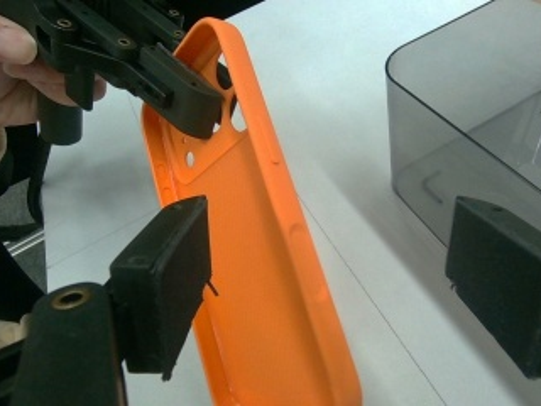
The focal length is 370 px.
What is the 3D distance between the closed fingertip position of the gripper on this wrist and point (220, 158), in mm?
64

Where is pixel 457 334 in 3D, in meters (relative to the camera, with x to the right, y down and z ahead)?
(0.102, 0.071, 0.193)

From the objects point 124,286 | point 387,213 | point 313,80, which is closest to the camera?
point 124,286

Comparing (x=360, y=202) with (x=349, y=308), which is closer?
(x=349, y=308)

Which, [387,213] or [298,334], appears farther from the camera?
[387,213]

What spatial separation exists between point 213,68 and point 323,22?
30.2cm

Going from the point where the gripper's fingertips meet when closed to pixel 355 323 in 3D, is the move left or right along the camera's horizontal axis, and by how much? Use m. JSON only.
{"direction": "right", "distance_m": 0.034}

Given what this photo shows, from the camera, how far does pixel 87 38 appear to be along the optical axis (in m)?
0.156

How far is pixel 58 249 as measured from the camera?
1.020 ft

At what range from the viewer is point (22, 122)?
0.240 m

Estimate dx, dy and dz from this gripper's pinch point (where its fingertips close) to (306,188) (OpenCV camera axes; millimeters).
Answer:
(12, -17, 167)

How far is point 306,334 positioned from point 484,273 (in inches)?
2.71

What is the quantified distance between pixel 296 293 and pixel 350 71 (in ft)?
0.898

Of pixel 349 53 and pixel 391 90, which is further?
pixel 349 53

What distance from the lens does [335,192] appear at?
0.886 ft

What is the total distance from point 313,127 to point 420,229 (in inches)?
5.09

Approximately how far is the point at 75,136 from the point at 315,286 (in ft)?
0.681

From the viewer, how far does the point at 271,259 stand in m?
0.139

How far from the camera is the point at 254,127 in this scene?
0.400 ft

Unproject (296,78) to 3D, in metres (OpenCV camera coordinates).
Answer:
(0.026, -0.122, 0.361)

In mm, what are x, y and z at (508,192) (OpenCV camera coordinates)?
(92, -4, 136)

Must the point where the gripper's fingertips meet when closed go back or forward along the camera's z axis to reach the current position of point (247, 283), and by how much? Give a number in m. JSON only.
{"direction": "forward", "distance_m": 0.039}

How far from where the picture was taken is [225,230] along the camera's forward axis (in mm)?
158

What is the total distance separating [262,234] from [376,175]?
15.4 cm

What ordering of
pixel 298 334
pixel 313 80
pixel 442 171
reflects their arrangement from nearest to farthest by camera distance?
pixel 298 334, pixel 442 171, pixel 313 80

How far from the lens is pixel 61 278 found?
0.958 ft

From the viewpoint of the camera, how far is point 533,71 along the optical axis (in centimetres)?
25.2
